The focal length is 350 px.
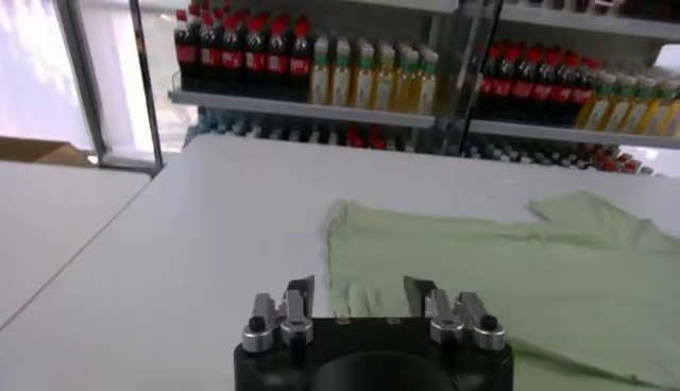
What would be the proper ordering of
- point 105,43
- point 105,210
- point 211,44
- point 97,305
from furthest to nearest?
point 105,43 > point 211,44 > point 105,210 > point 97,305

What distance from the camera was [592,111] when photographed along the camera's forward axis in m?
1.194

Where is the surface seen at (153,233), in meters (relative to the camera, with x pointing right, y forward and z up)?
(-0.206, 0.377, -0.037)

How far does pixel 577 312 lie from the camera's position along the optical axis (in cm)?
35.0

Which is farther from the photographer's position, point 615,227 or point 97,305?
point 615,227

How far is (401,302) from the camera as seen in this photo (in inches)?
13.17

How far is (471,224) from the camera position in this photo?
1.531ft

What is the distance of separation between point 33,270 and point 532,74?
1.302 m

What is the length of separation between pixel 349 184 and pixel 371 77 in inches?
26.99

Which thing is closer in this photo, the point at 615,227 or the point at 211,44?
the point at 615,227

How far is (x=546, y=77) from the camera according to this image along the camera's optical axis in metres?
1.134

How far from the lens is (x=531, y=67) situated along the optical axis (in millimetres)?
1120

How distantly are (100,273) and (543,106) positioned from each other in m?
1.312

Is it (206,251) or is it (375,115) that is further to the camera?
(375,115)

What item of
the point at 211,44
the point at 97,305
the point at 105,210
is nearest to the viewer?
the point at 97,305

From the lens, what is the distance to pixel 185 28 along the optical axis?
1.027 metres

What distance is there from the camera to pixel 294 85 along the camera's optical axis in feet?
3.704

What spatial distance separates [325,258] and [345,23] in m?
1.058

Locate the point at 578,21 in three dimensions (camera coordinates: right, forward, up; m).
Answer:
(0.698, 1.024, 0.524)

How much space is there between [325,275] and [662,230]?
0.524m

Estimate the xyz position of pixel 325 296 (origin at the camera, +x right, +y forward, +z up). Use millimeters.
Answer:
(-17, 330, -93)

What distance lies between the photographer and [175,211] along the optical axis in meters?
0.415

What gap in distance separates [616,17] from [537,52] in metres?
0.216
